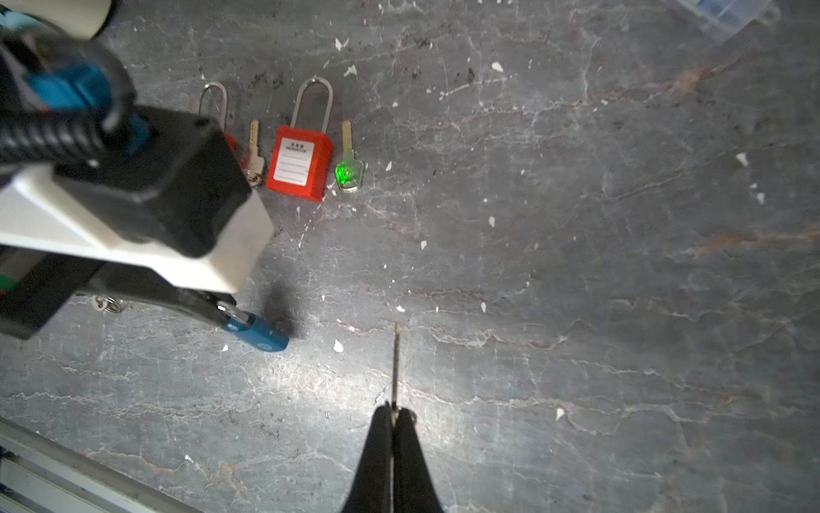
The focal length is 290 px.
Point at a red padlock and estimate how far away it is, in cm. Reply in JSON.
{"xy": [303, 150], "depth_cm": 21.3}
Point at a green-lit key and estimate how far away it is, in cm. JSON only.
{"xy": [351, 168], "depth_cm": 22.4}
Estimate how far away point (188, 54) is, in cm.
26.1
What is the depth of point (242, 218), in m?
0.096
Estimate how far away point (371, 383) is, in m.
0.215
